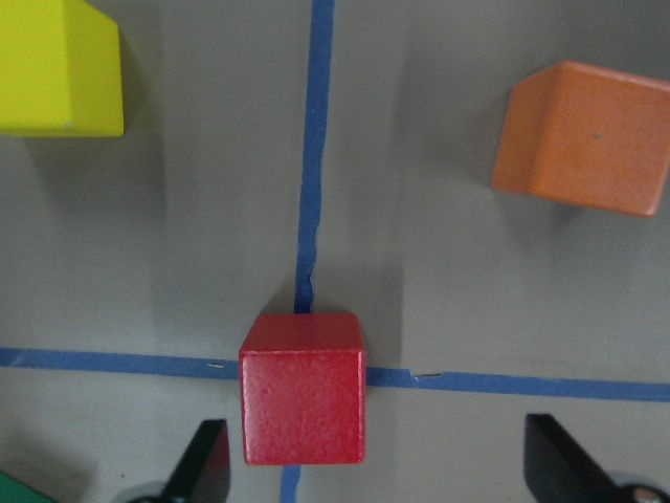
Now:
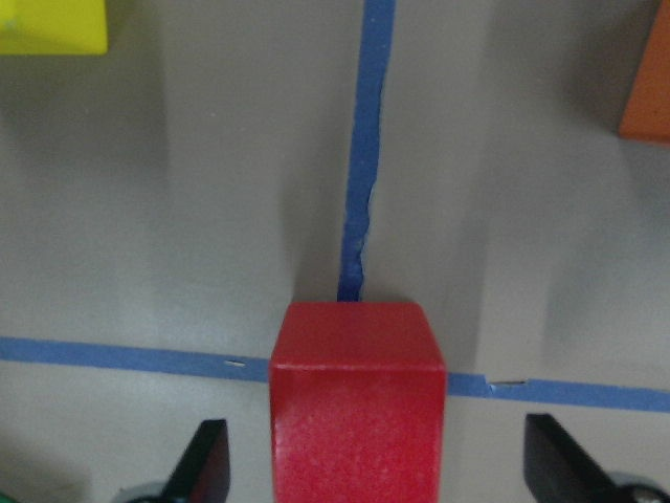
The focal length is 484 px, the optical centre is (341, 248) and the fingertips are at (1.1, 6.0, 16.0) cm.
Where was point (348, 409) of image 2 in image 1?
[296, 382]
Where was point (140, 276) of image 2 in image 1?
[143, 297]
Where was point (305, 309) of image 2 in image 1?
[268, 318]
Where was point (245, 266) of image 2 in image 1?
[223, 289]
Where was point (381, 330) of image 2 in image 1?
[323, 329]
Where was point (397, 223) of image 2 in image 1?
[337, 254]
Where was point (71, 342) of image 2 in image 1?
[87, 351]
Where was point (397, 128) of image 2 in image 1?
[333, 185]
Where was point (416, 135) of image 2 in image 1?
[347, 190]
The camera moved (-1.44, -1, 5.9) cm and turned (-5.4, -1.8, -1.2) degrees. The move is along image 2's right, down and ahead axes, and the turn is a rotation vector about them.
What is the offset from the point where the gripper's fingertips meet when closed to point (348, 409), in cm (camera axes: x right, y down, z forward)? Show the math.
Same point in image 1: (296, 382)
Lens distortion: small
With the camera's turn undone = (296, 382) rotated by (5.4, 1.8, 1.2) degrees = (310, 333)
Disparity in y = 333 - 409 = -76 px
Pixels from centre = 333 - 248 = 85 px
Depth = (focal length * move down - pixels from centre * move ahead) / disparity = (484 * (-1) - 85 * 5.9) / (-76) = (-484 - 501.5) / (-76) = -985.5 / (-76) = 13.0 cm
Right of the camera = (x - centre x) * depth / focal length = (348 - 341) * 13.0 / 484 = 0.2 cm
Down from the camera = (y - centre y) * depth / focal length = (409 - 248) * 13.0 / 484 = 4.3 cm
From the fingertips = (right, down, depth) - fingertips = (0.2, 4.3, 13.0) - (1.1, 6.0, 16.0) = (-0.9, -1.7, -3.0) cm
Would the fingertips close on that exact spot? no
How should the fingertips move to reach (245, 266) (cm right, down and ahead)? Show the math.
Same point in image 1: (223, 289)
Lens distortion: small
With the camera's turn undone = (223, 289) rotated by (5.4, 1.8, 1.2) degrees = (239, 241)
Disparity in y = 241 - 266 = -25 px
Pixels from centre = 241 - 248 = -7 px
Depth = (focal length * move down - pixels from centre * move ahead) / disparity = (484 * (-1) - (-7) * 5.9) / (-25) = (-484 - (-41.3)) / (-25) = -442.7 / (-25) = 17.7 cm
Right of the camera = (x - centre x) * depth / focal length = (245 - 341) * 17.7 / 484 = -3.5 cm
Down from the camera = (y - centre y) * depth / focal length = (266 - 248) * 17.7 / 484 = 0.7 cm
From the fingertips = (right, down, depth) - fingertips = (-3.5, 0.7, 17.7) - (1.1, 6.0, 16.0) = (-4.6, -5.3, 1.7) cm
Would the fingertips close on that exact spot? no
